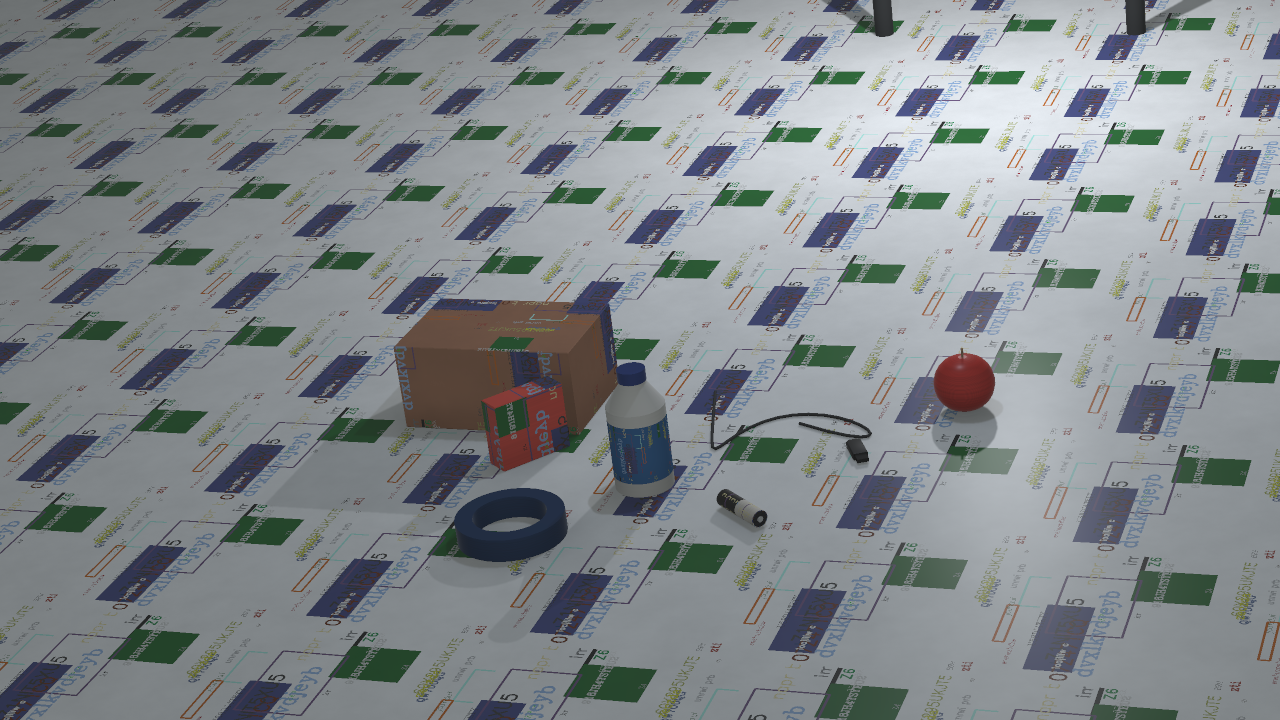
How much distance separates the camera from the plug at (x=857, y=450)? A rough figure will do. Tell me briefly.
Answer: Maybe 280 cm.
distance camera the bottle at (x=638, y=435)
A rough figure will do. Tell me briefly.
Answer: 275 cm from the camera.
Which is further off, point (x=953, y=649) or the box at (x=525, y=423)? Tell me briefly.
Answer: It's the box at (x=525, y=423).
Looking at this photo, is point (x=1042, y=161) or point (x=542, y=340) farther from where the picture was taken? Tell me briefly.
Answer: Probably point (x=1042, y=161).
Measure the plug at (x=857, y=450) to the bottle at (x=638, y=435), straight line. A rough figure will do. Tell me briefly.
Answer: Straight line: 23 cm.
